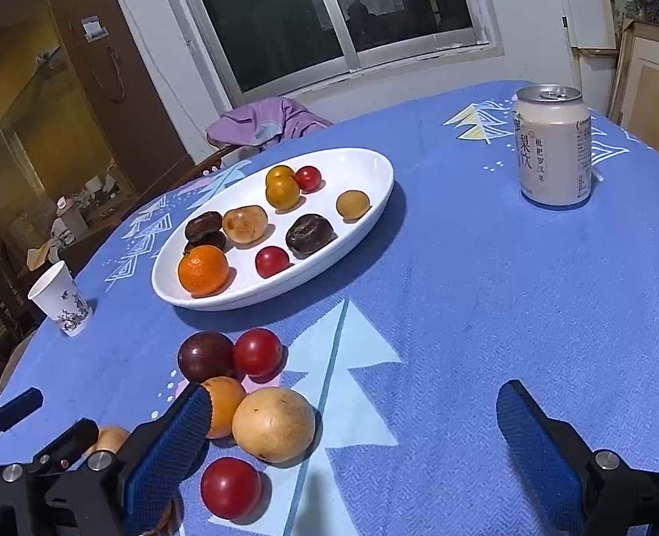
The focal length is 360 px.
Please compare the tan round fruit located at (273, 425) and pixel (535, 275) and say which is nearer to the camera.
The tan round fruit located at (273, 425).
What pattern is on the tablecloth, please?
Stylised tree shapes
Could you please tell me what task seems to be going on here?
Moving or sorting fruits and vegetables
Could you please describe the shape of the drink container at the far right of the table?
It is a cylinder that narrows slightly at the top.
